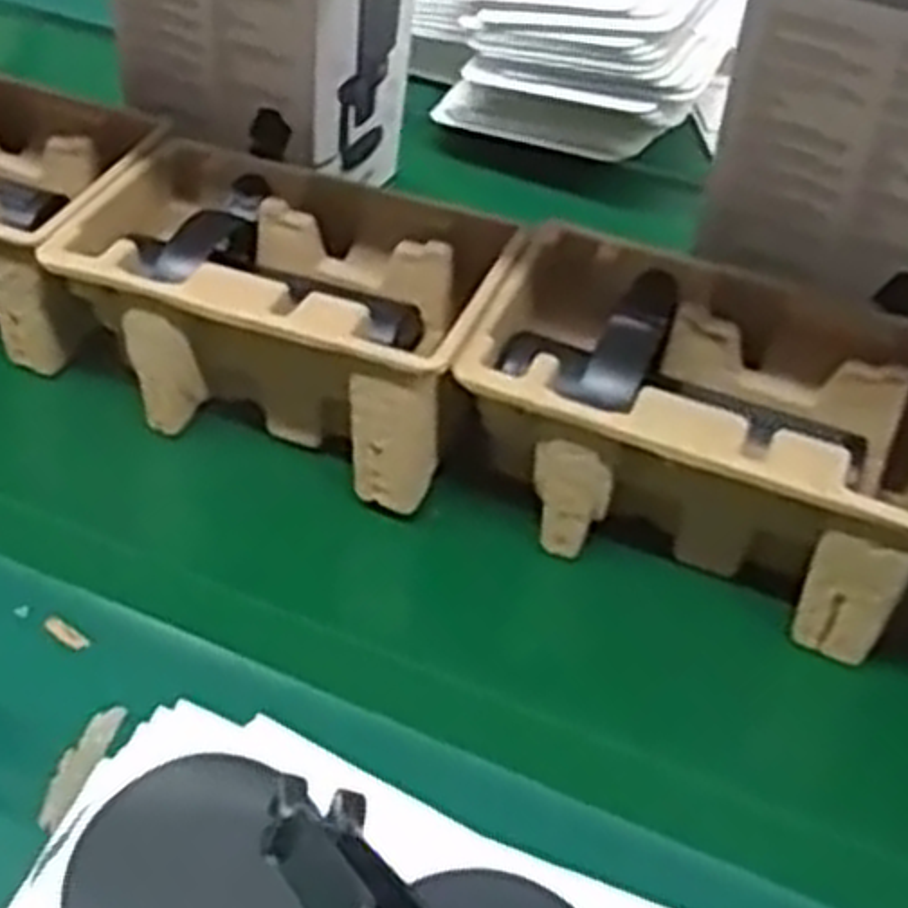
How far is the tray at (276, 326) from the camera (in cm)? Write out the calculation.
Edges: (39, 255), (459, 400)
True size ≈ 24.2 cm
Size in pixels = sqrt((459 - 39)^2 + (400 - 255)^2) = 444 px
Focal length ≈ 1300 px
Distance from the camera = focal length * true size / size in pixels = 1300 * 24.2 / 444 = 70.9 cm
